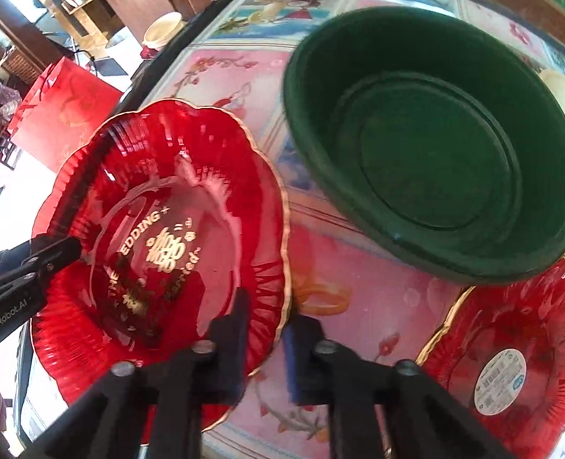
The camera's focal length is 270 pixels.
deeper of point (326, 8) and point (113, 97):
point (113, 97)
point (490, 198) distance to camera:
5.4 inches
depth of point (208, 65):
8.9 inches
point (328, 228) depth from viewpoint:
6.2 inches
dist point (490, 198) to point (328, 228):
4.5 inches
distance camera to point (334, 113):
6.7 inches
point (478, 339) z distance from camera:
4.7 inches
